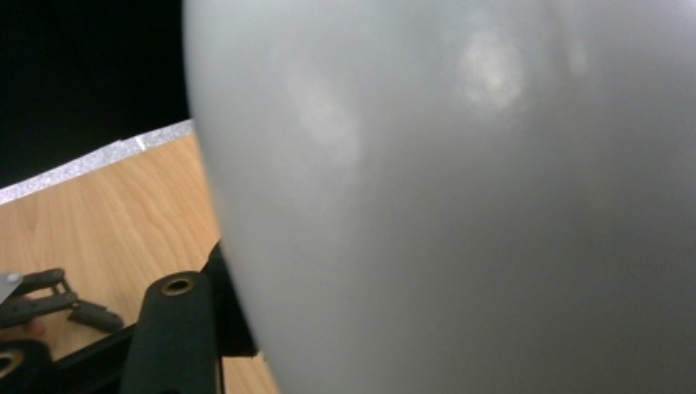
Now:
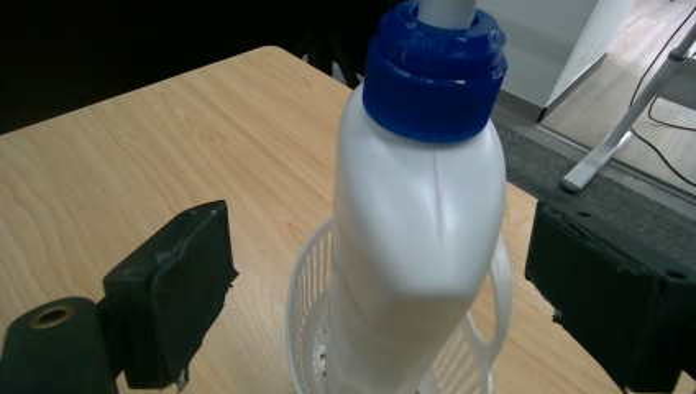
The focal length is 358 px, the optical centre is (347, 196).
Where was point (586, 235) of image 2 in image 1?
on the gripper
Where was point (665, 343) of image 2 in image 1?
out of view
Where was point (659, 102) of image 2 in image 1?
out of view
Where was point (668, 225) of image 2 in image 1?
out of view
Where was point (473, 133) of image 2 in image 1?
moved
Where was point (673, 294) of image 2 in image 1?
on the gripper
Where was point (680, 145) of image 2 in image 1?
out of view
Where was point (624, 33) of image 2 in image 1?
out of view
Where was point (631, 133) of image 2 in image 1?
out of view
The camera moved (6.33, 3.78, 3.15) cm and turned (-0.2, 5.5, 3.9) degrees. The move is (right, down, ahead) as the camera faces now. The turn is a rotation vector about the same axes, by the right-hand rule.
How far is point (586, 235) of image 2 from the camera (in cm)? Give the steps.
In image 1: it moves with the camera, so can't triangulate
Depth ~ 7.5 cm
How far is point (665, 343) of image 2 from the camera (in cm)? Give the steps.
In image 1: out of view, so can't triangulate
Depth ~ 6.2 cm
